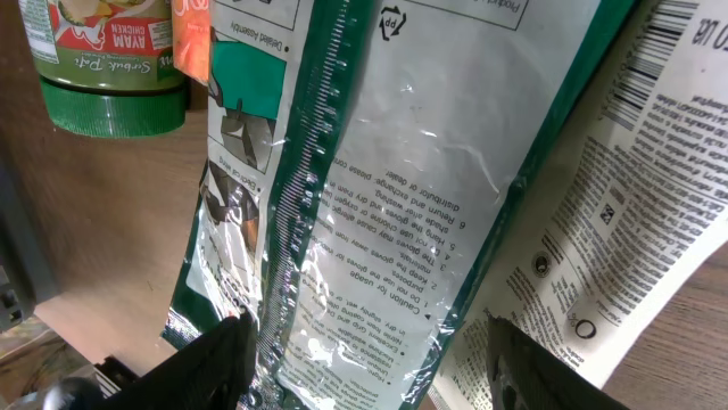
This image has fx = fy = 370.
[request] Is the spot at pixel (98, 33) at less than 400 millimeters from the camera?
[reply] Yes
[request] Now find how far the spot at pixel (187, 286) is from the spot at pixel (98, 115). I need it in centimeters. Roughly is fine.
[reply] 10 centimeters
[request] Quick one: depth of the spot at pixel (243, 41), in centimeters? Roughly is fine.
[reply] 12 centimeters
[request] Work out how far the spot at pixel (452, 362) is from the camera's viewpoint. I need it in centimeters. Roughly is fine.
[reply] 15 centimeters
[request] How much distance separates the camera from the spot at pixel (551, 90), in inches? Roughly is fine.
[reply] 3 inches
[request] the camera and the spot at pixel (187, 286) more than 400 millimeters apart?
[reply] No
